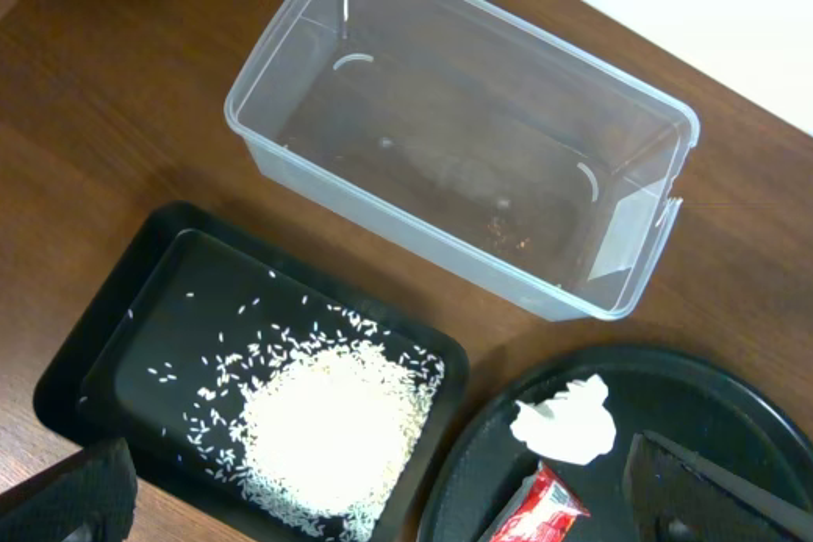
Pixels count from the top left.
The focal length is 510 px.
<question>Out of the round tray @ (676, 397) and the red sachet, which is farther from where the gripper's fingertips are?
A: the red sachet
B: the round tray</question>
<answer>B</answer>
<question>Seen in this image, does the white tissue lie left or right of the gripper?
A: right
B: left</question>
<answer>A</answer>
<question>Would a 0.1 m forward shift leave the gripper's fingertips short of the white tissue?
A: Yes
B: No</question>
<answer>A</answer>
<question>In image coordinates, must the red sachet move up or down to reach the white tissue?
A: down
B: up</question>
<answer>B</answer>
